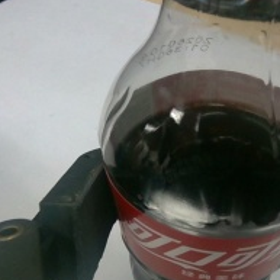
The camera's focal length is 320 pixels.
Who's closer to the camera, the point at column 132, row 10 or the point at column 244, row 138?
The point at column 244, row 138.
Depth of the small cola bottle seen at column 219, row 156 from the viewer? In cm, please.
~6.4 cm.
How far from the camera would you say the point at column 15, row 190 is? In cm, please.
~24.3 cm.
I'm trying to tell which is farther from the camera, the point at column 164, row 118 or the point at column 108, row 22.
The point at column 108, row 22.
Under 3 cm from the camera, the point at column 173, row 96?
No.
